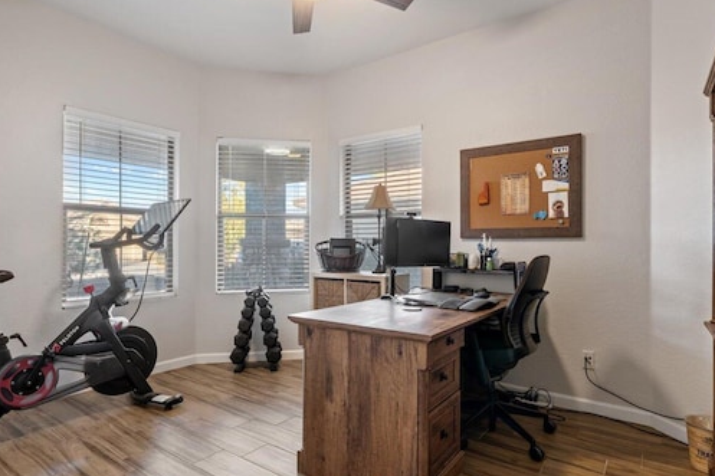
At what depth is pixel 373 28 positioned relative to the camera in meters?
3.36

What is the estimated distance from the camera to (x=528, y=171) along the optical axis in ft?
9.97

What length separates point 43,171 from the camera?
122 inches

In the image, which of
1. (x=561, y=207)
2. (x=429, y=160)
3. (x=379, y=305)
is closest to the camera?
(x=379, y=305)

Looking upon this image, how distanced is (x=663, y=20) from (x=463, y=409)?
2854 mm

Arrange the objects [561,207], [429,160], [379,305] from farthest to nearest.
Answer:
[429,160], [561,207], [379,305]

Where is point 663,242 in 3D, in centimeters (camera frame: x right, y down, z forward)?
(192, 3, 249)

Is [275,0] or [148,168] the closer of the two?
[275,0]

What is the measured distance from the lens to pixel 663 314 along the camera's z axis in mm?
2480

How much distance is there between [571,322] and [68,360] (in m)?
3.44

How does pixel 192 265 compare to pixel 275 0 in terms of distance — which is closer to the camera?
pixel 275 0

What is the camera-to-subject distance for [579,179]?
2848mm

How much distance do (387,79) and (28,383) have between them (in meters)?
3.58

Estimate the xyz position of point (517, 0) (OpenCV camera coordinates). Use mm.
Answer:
(1164, -1721, 2973)

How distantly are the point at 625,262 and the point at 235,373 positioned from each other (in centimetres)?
329

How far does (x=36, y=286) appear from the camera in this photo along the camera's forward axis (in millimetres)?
3023

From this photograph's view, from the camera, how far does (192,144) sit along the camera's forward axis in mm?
4026

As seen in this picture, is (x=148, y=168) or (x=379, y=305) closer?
(x=379, y=305)

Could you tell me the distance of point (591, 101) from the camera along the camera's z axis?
284cm

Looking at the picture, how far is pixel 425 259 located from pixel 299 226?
5.83 ft

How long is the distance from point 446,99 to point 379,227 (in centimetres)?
129

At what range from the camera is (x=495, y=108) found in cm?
324

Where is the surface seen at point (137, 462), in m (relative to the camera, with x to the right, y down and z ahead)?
(-1.18, 1.21, 2.15)
